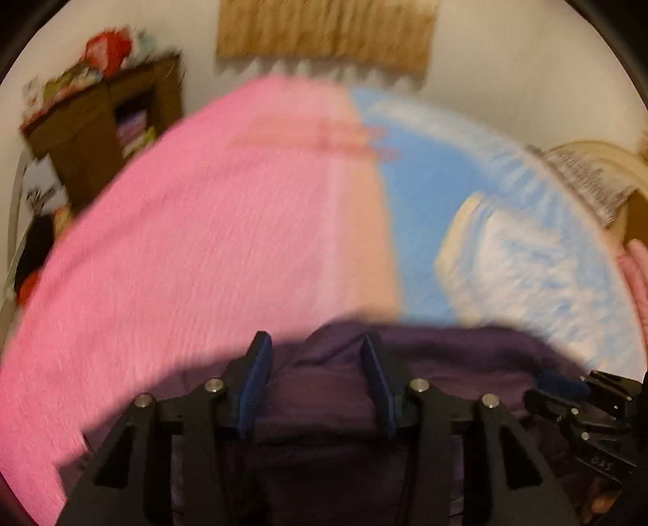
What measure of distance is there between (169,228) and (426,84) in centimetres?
200.6

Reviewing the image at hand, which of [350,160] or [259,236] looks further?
[350,160]

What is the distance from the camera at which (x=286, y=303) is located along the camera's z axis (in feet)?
0.563

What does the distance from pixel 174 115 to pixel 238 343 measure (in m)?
1.972

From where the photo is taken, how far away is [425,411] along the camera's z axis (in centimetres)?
6.2

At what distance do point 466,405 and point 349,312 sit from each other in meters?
0.114

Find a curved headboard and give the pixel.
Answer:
[599, 158]

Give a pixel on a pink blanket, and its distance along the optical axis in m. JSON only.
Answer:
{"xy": [202, 242], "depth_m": 0.195}

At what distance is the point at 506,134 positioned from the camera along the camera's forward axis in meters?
1.392

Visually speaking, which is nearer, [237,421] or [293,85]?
[237,421]

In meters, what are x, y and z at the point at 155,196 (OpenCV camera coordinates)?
(-0.182, -0.091, 0.225)

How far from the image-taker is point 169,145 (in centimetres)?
31.3

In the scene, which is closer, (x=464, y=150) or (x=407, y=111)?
(x=464, y=150)

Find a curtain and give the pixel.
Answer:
(324, 32)

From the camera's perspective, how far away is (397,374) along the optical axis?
0.084 metres

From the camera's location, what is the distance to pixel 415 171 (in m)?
0.340

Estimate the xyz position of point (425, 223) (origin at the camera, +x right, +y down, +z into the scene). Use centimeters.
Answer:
(12.4, -6.3, 26.2)

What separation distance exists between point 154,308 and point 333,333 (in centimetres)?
12.9

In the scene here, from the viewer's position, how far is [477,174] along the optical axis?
393mm

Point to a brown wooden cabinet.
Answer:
[105, 129]

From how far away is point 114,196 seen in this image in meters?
0.225
